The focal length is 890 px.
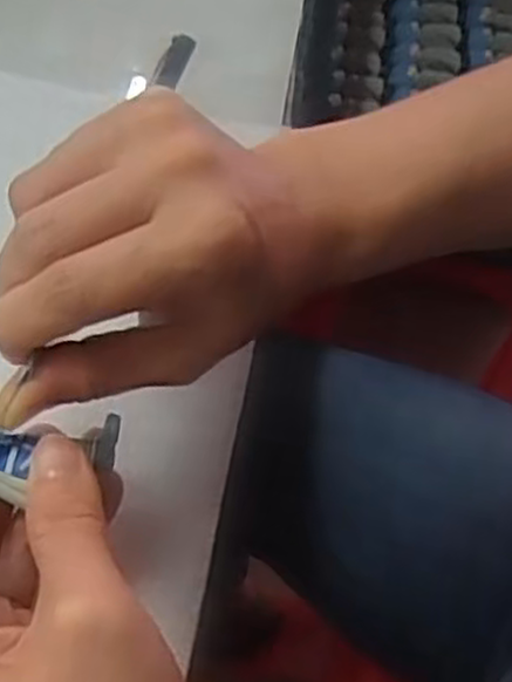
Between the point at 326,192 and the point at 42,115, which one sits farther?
the point at 42,115

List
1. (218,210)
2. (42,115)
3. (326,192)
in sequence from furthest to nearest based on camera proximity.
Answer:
(42,115) > (326,192) > (218,210)

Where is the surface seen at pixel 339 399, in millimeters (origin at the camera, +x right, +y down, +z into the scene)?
(47, 33, 528)

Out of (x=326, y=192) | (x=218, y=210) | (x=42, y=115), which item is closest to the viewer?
(x=218, y=210)

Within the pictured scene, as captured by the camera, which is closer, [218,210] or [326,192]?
[218,210]

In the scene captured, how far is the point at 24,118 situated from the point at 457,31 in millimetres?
548

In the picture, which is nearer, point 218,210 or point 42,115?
point 218,210

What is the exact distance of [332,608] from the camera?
20.48 inches

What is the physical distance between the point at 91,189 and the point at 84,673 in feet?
0.379

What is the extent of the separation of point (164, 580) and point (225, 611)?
58.6cm

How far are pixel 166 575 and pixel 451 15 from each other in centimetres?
67.7

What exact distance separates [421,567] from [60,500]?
31.6 cm

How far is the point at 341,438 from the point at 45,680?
0.348m

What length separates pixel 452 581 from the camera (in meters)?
0.485

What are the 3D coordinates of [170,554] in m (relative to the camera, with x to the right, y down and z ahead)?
(-0.027, 0.065, 0.273)

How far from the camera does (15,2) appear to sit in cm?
41.1

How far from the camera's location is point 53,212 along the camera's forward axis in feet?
0.730

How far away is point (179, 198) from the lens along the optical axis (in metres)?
0.220

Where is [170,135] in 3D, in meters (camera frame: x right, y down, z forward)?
(-0.023, -0.054, 0.231)

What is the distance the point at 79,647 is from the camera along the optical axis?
0.189 m

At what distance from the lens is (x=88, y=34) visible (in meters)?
0.401

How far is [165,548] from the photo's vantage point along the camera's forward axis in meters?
0.274

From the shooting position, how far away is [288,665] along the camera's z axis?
2.485 feet
